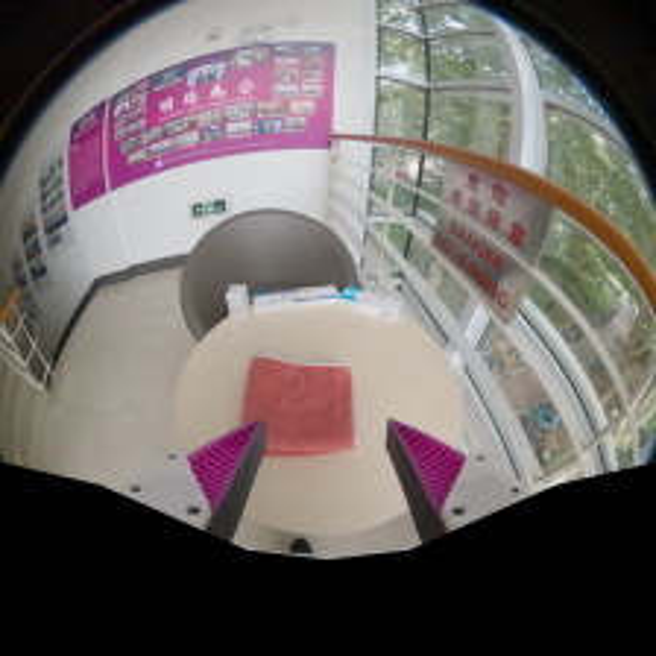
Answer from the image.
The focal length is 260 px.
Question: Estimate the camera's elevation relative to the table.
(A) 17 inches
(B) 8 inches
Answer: A

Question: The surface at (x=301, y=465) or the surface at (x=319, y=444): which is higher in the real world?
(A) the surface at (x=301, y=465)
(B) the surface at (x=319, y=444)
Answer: B

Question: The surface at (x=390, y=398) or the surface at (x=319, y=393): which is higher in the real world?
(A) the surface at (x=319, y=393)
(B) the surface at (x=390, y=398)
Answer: A

